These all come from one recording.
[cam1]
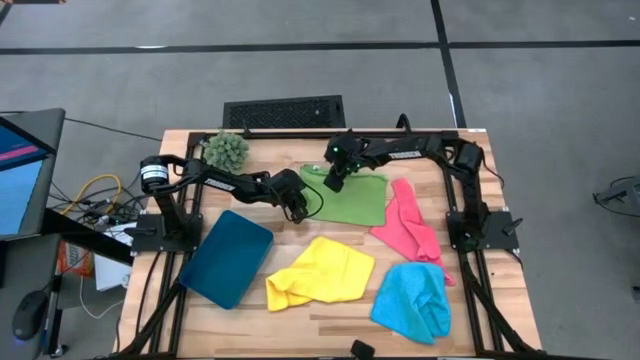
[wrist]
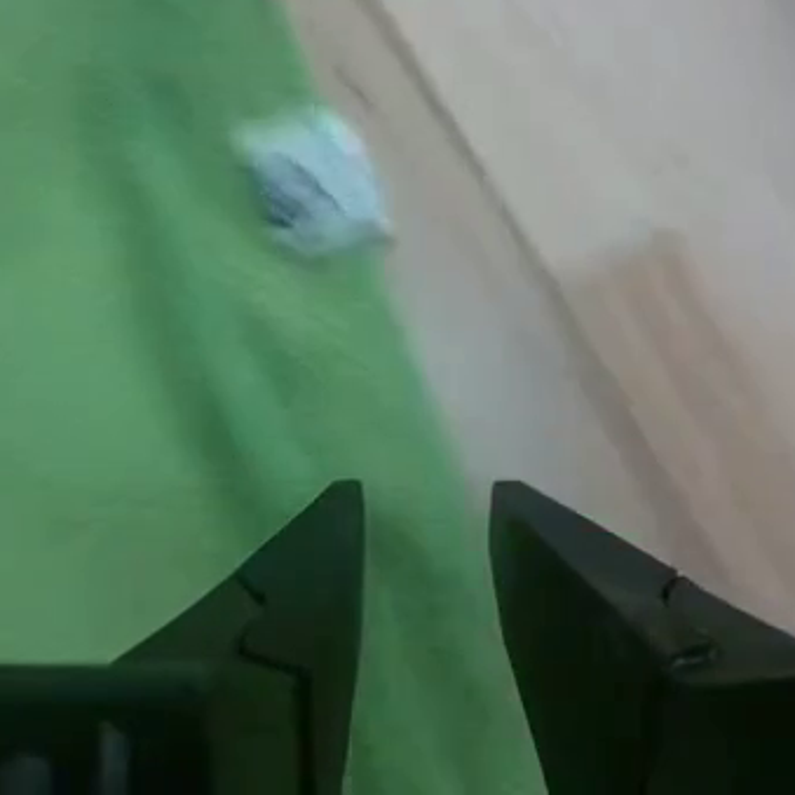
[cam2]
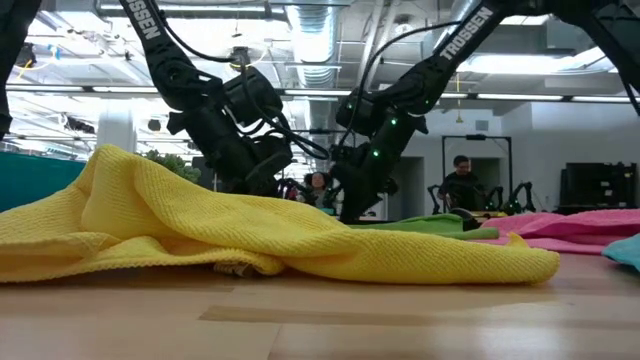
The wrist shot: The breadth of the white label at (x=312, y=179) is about 21 mm.
